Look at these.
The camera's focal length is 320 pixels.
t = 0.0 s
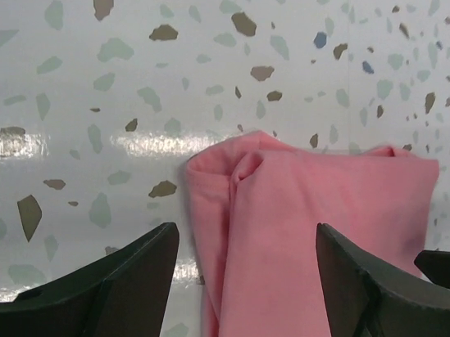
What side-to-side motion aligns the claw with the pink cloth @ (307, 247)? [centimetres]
right: 4.3

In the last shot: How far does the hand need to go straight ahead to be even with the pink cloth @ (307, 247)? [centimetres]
4.4

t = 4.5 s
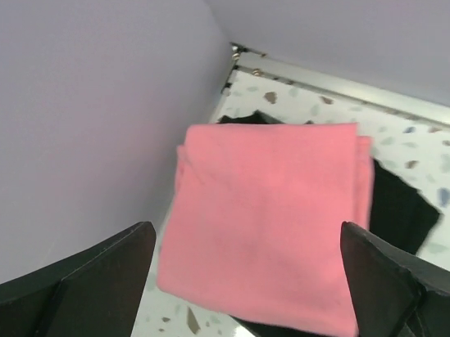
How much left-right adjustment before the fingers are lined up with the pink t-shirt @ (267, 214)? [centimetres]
right: 1.2

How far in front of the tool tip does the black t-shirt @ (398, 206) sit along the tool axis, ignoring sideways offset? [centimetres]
11.5

